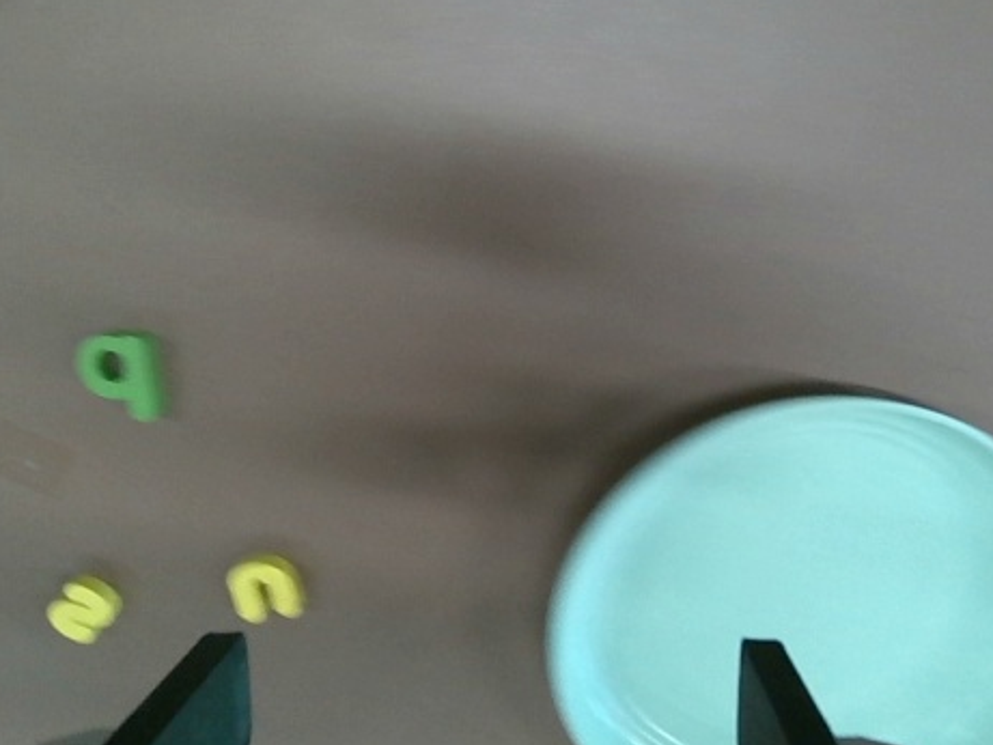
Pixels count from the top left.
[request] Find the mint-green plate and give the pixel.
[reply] (821,612)
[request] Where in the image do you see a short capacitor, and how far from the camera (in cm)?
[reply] I can't answer that: there isn't a short capacitor in the photo.
